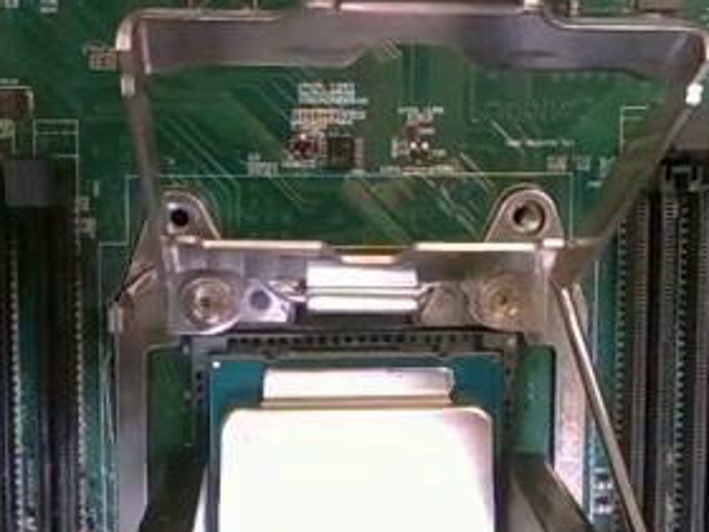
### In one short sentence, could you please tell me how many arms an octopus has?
An octopus has eight arms.

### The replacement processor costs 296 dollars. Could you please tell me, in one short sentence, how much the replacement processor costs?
The replacement processor costs 296 dollars.

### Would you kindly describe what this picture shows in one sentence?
A close-up view shows dark gripper fingers on either side of a processor at a socket on a green circuit board, with the socket's metal frame raised.

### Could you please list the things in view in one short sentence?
There is a green circuit board, a processor with a silver lid, a CPU socket with a raised metal frame, black slots at the sides, and dark gripper fingers.

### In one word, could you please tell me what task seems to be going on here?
Assembly

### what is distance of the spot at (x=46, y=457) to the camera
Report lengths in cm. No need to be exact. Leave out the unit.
16

